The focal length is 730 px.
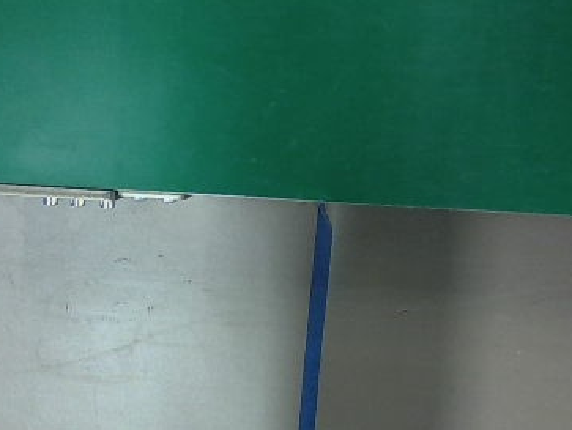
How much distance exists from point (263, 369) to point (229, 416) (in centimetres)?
3.7

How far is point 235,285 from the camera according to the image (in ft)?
1.439

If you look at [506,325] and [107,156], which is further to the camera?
[506,325]

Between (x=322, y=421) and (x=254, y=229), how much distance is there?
0.417 feet

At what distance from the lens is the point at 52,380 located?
0.444m

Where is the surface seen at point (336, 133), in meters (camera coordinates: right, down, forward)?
(0.025, -0.040, 0.360)

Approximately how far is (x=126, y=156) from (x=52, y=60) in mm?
57

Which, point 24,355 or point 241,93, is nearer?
point 241,93

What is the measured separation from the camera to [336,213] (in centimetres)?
43.5

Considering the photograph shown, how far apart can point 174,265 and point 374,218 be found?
0.403 feet

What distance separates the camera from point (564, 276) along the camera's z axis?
1.442ft

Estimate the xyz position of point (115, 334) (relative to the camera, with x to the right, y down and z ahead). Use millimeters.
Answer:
(-104, 73, 441)

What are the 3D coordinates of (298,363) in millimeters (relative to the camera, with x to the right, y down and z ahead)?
(8, 91, 444)

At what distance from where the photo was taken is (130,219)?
1.425 ft

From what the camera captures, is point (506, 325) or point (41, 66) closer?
point (41, 66)

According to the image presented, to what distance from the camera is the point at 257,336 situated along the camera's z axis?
0.442 m

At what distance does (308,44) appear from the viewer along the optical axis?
35.7 cm

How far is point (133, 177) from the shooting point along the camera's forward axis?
360mm

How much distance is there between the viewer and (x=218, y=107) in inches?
14.12

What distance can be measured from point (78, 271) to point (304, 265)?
0.136 metres
